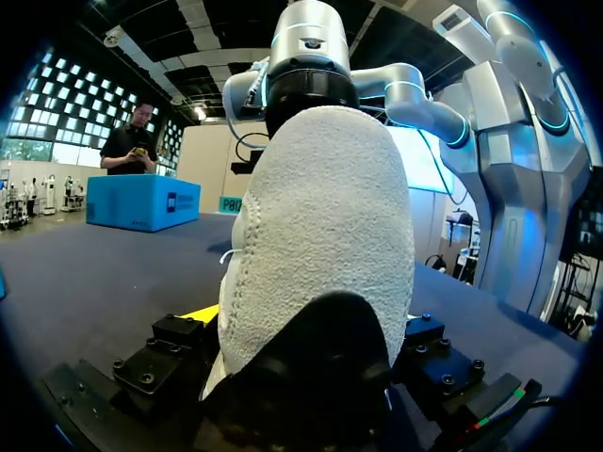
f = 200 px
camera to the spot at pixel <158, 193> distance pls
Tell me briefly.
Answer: Around 39.5 cm.
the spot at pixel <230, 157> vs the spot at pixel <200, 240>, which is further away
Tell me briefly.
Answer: Probably the spot at pixel <230, 157>.
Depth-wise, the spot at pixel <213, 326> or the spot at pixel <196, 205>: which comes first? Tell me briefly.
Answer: I'd say the spot at pixel <213, 326>.
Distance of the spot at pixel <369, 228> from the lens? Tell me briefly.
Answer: Somewhere near 6.6 cm.
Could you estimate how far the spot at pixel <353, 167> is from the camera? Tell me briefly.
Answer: Around 7.0 cm.
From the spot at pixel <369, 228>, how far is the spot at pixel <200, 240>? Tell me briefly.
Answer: It's about 41.2 cm.
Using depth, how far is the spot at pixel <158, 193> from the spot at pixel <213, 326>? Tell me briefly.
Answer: Approximately 45.3 cm.
